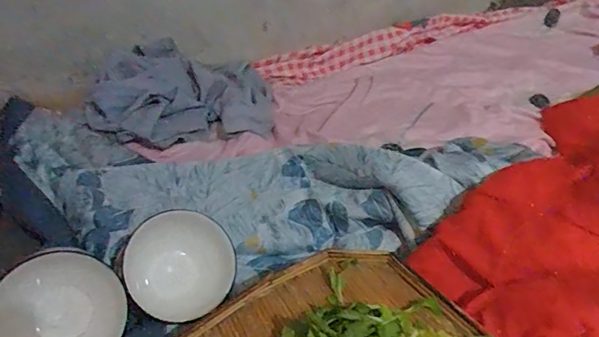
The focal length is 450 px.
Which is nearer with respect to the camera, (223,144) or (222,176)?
(222,176)

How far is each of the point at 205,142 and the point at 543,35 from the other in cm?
96.0

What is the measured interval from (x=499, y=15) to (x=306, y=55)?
1.886ft

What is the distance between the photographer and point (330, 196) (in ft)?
2.317

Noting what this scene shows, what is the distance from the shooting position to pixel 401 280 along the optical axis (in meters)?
0.491

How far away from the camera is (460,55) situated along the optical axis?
3.845 feet

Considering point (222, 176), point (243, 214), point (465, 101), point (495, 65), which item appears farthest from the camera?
point (495, 65)

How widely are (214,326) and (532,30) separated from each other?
1172mm

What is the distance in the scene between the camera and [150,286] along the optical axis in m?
0.619

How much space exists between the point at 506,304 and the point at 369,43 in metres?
0.782

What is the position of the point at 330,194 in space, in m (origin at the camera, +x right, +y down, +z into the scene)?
(0.049, 0.041, 0.712)

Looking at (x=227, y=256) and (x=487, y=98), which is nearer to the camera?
(x=227, y=256)

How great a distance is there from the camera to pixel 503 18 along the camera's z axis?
4.032 ft

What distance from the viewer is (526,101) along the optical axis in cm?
103.2

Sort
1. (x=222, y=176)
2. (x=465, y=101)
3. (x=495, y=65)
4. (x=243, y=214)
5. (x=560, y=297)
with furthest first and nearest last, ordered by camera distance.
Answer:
1. (x=495, y=65)
2. (x=465, y=101)
3. (x=222, y=176)
4. (x=243, y=214)
5. (x=560, y=297)

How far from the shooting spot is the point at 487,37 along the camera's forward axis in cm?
120.9

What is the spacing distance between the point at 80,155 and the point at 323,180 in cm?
44.9

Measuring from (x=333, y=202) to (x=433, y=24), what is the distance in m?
0.710

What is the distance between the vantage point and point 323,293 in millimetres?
505

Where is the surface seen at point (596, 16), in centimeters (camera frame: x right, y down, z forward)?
(78.5, -40.0, 118.2)

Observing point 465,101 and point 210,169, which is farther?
point 465,101

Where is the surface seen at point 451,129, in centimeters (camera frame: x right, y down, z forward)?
(31.4, -8.0, 92.4)

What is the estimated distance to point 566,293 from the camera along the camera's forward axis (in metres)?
0.445
